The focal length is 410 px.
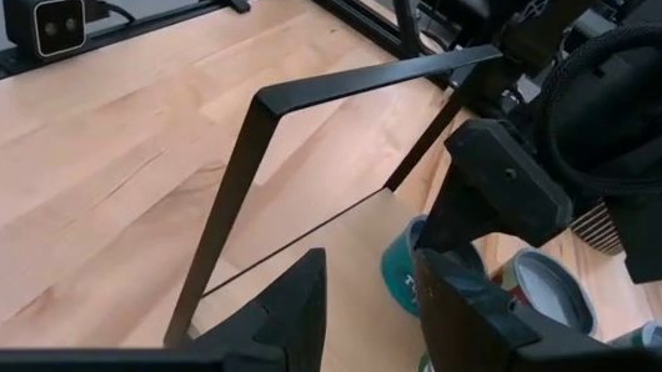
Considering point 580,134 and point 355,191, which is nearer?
point 580,134

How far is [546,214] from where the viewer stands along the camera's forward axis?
16.6 centimetres

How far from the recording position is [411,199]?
16.39 inches

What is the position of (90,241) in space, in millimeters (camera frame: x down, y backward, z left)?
(33, -239, 141)

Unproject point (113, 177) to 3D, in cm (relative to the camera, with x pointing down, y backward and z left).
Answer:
(-0.5, -27.7, 14.8)

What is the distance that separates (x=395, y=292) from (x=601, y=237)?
39.5cm

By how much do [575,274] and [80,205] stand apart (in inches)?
19.53

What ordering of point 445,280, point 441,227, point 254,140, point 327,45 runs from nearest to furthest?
point 445,280 → point 254,140 → point 441,227 → point 327,45

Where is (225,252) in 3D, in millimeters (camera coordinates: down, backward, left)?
(46, -279, 72)

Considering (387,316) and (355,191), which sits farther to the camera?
(355,191)

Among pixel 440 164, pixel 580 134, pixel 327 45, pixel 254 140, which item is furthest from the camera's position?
pixel 327 45

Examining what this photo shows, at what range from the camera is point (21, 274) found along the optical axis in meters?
0.207

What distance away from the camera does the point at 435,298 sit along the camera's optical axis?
92mm

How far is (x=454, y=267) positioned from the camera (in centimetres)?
9.1

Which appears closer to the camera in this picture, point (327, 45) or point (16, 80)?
point (16, 80)

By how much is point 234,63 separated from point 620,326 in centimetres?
51.0

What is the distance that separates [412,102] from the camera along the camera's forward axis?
568 mm

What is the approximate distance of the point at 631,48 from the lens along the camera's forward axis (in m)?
0.182

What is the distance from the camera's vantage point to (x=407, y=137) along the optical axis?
49.8 centimetres

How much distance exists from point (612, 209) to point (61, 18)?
39.0 centimetres

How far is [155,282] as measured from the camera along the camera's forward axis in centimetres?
24.2

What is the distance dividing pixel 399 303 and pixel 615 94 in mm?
167

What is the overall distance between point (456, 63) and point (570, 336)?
0.167 meters
